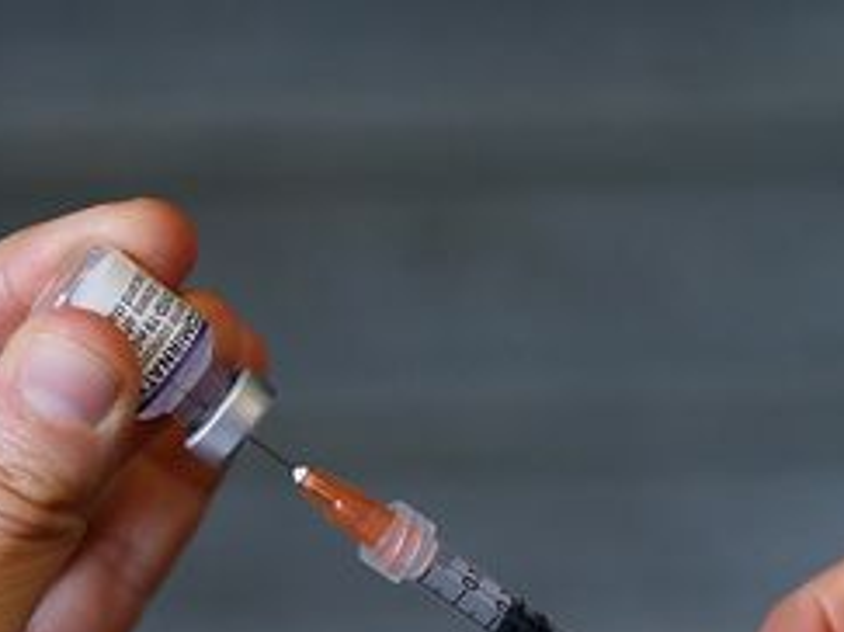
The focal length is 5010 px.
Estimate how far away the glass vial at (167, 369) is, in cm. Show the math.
Edges: (79, 267), (244, 445)
True span ≈ 3.3 cm
Span in pixels = √((244 - 79)² + (445 - 267)²) = 243 px
Distance = focal length · true span / span in pixels = 5010 · 3.3 / 243 = 68.0 cm
